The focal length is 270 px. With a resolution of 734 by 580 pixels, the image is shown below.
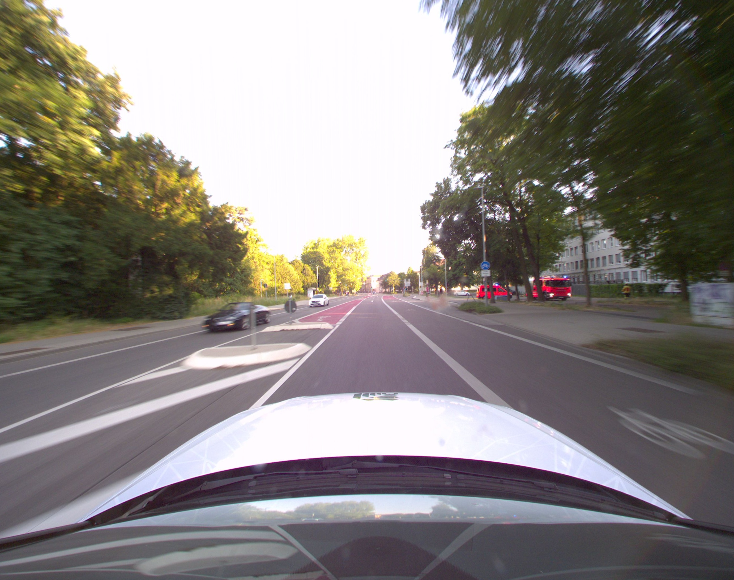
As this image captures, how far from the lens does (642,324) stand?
10.2 m

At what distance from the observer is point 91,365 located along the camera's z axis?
268 inches

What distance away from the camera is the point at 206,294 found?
157 ft

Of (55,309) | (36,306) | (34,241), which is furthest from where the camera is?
(55,309)

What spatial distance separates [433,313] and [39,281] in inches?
780

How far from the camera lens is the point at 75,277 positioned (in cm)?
1386

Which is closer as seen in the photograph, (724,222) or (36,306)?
(724,222)

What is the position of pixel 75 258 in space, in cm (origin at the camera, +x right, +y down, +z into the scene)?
(-1371, -137, 1271)

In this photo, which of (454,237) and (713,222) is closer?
(713,222)

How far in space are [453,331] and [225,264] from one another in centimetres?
1523

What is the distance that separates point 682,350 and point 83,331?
20667 mm

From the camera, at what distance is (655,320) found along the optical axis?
11.0 metres

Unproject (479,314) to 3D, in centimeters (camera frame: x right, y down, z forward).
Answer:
(688, 167, 1757)

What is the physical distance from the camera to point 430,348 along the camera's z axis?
7.16m

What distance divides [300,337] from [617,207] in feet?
31.8

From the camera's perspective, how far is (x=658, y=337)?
19.1ft

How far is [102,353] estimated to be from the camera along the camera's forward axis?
8439 millimetres

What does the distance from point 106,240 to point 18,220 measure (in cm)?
290

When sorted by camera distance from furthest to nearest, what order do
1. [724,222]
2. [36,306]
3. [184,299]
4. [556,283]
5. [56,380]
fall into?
[556,283] > [184,299] > [36,306] > [724,222] > [56,380]

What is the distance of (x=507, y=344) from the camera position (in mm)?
7808

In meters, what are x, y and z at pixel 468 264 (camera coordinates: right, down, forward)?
(9.85, -2.41, 27.96)

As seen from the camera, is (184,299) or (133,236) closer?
(133,236)

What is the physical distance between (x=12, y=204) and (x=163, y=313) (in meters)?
7.98
